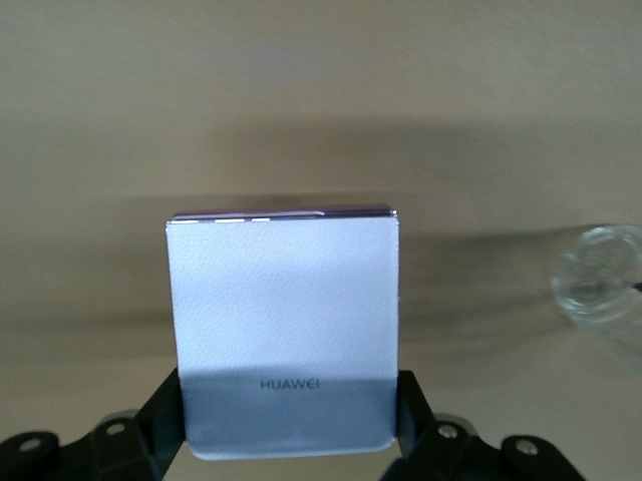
What's the depth of the spot at pixel (98, 124) in this frame? (in centimetres) Just the number.
Answer:
17.6
What is the distance between the camera and the spot at pixel (526, 155)? (in centimetres) Just the number.
Answer:
20.2
Quick one: depth of the spot at pixel (401, 70)? (in centimetres) Just the number.
Answer:
18.2
The spot at pixel (202, 167) — depth? (in centimetres) Just the number.
Answer:
18.7
Distance, the spot at pixel (98, 124) to the spot at pixel (322, 363)? (in centimetres) Just the number.
Answer:
14.6
